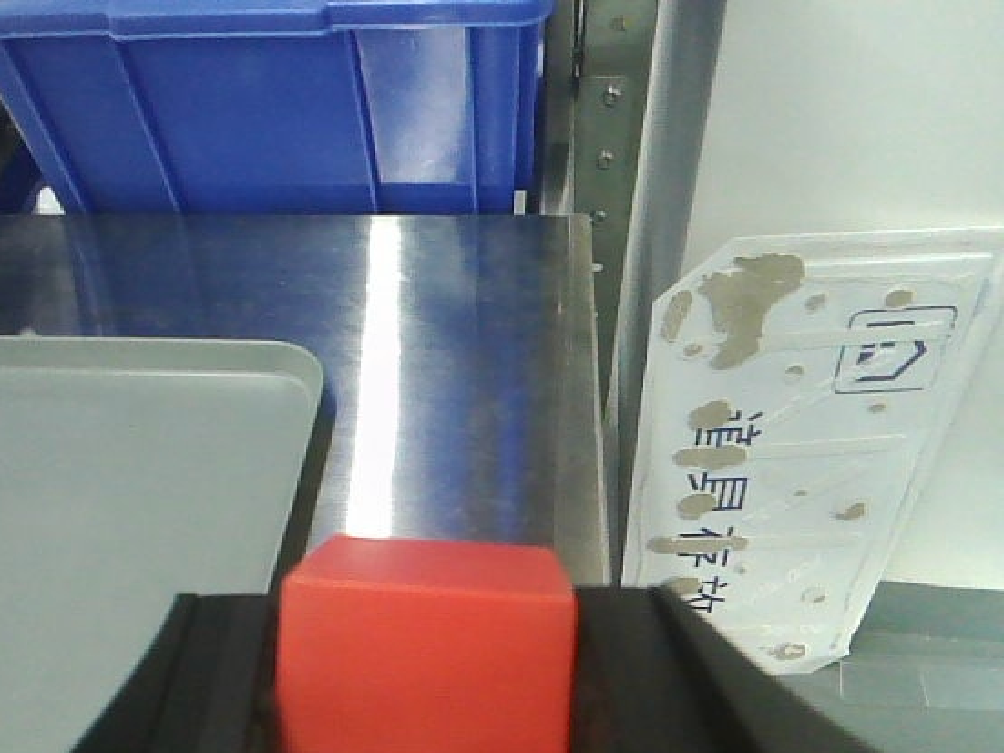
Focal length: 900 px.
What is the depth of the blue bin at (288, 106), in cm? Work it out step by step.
Physical span ≈ 31.2 cm
Opposite edges: (8, 106), (532, 106)
Apparent span = 532 − 8 = 524 px
Depth = focal length × physical span / apparent span = 900 × 31.2 / 524 = 53.6 cm
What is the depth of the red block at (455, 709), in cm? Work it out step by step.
Physical span ≈ 3.2 cm
Opposite edges: (278, 699), (567, 716)
Apparent span = √((567 − 278)² + (716 − 699)²) = 289 px
Depth = focal length × physical span / apparent span = 900 × 3.2 / 289 = 10.0 cm
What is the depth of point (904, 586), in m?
1.150
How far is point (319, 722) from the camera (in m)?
0.100
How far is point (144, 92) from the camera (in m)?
0.529
